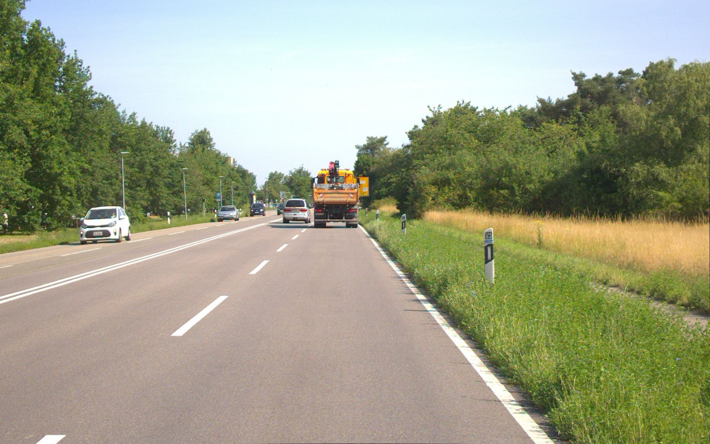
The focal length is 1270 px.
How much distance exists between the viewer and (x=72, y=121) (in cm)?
7667

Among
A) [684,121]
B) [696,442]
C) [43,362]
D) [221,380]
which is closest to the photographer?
[696,442]

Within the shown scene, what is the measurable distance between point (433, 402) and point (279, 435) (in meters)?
1.81

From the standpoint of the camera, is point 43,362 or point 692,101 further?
point 692,101

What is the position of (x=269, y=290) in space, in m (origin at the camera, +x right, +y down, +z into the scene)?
(-1.43, 1.24, 21.74)

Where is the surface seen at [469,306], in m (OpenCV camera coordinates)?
(1.50, 1.14, 16.35)

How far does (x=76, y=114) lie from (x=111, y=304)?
6094cm

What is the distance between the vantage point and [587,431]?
7.89 m

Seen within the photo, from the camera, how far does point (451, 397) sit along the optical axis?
395 inches

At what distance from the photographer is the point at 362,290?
71.5 feet

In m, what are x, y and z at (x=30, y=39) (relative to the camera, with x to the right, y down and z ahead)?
(-19.18, -10.57, 75.51)

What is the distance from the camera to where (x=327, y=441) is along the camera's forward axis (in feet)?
26.9

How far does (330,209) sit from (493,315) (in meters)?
56.0

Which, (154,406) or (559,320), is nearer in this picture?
(154,406)

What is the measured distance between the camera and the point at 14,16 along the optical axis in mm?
62512

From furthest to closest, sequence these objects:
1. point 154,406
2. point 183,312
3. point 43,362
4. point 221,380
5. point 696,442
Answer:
point 183,312
point 43,362
point 221,380
point 154,406
point 696,442

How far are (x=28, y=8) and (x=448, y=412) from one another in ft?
187

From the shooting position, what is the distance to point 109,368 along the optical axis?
11629 mm

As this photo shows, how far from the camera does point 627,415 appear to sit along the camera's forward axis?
25.8ft

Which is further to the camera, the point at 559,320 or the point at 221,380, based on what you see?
the point at 559,320

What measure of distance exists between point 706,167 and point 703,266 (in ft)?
188

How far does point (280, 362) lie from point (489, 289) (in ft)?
14.1

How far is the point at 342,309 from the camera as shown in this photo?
18.0 meters
